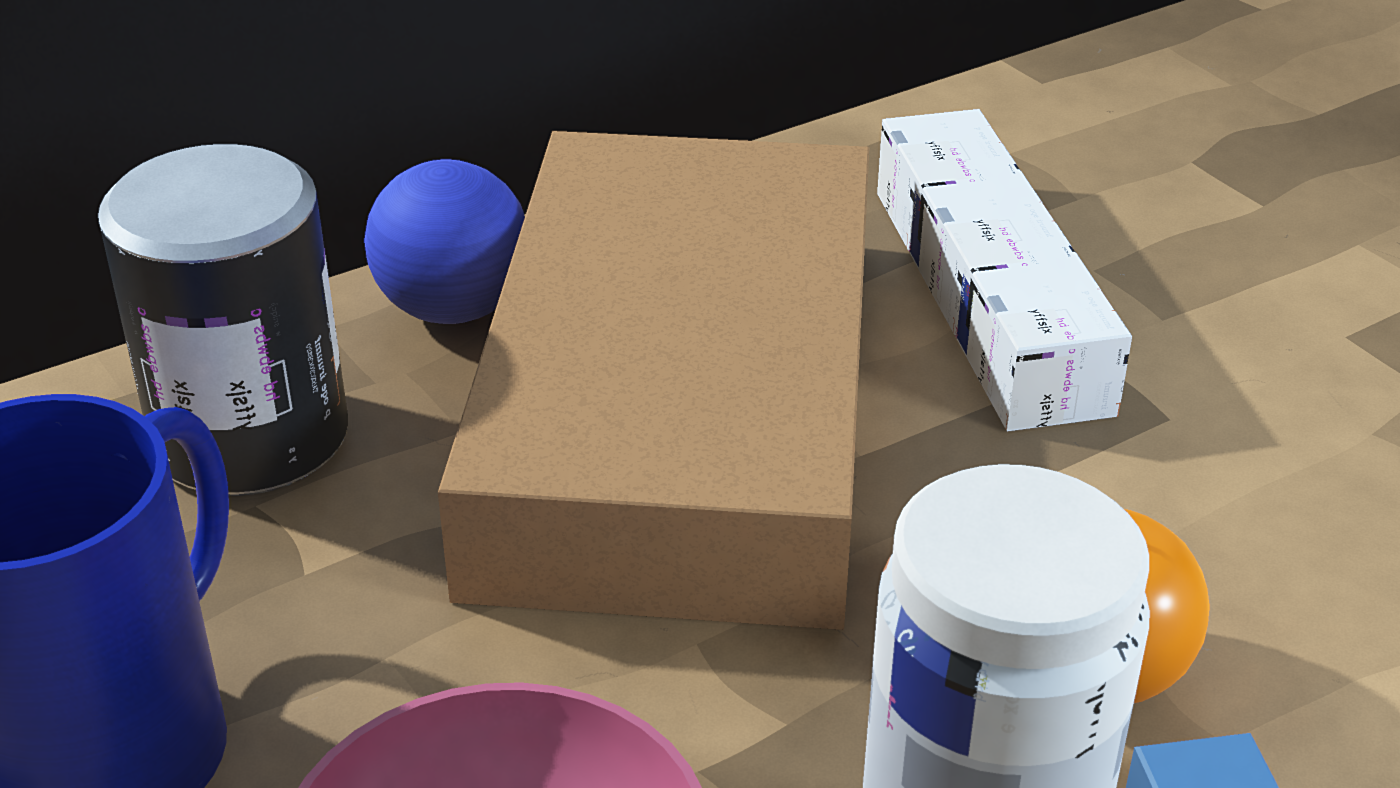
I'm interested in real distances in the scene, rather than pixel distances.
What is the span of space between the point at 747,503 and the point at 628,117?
679mm

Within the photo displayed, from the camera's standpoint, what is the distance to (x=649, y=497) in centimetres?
61.4

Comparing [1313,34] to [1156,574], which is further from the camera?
[1313,34]

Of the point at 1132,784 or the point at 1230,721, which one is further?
the point at 1230,721

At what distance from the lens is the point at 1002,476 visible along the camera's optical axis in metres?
0.478

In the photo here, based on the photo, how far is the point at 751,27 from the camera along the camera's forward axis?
4.164 feet

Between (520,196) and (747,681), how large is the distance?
670 mm

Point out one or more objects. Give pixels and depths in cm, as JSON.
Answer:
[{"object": "jar", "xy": [1007, 635], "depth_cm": 43.7}, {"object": "ball", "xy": [443, 240], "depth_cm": 73.5}]

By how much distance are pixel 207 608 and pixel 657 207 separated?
0.239m

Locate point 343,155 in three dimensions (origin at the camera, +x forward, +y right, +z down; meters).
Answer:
(1.145, -0.217, -0.145)

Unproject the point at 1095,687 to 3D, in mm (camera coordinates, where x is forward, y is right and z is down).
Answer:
(448, 94, 70)

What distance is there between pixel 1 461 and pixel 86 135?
0.528 meters

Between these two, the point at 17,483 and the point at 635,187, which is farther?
the point at 635,187

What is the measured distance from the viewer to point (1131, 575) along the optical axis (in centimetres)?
44.9

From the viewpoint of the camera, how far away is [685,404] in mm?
654

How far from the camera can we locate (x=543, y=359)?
67.4 cm

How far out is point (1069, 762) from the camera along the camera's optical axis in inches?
18.16

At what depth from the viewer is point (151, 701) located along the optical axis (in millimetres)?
546
